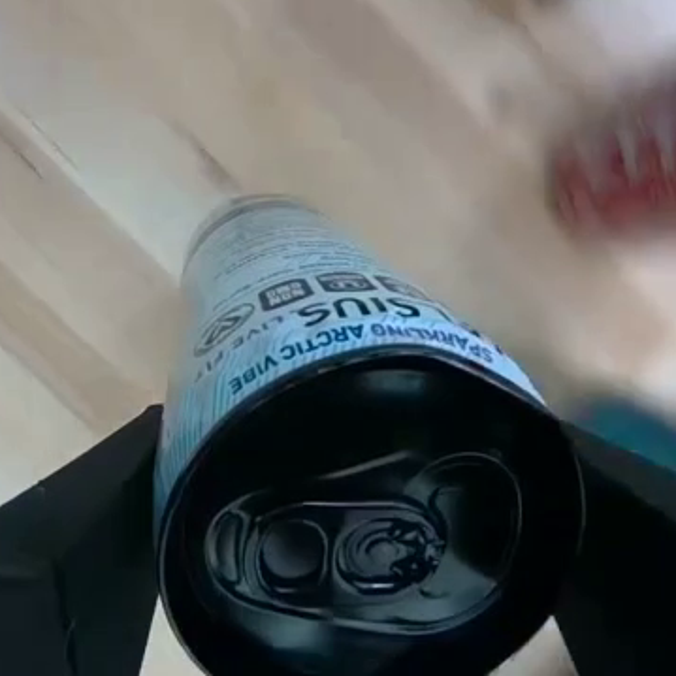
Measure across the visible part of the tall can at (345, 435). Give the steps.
Physical span ≈ 5.2 cm
Endpoints: (162, 435), (563, 435)
Span in the image = 563 − 162 = 401 px
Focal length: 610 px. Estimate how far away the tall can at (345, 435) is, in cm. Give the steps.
Distance from the camera = focal length × physical span ÷ span in the image = 610 × 5.2 ÷ 401 = 7.9 cm
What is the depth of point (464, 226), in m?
0.25
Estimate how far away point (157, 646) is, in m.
0.27
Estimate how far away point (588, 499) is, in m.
0.08
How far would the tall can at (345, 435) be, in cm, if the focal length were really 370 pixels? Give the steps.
Distance from the camera = focal length × physical span ÷ span in the image = 370 × 5.2 ÷ 401 = 4.8 cm
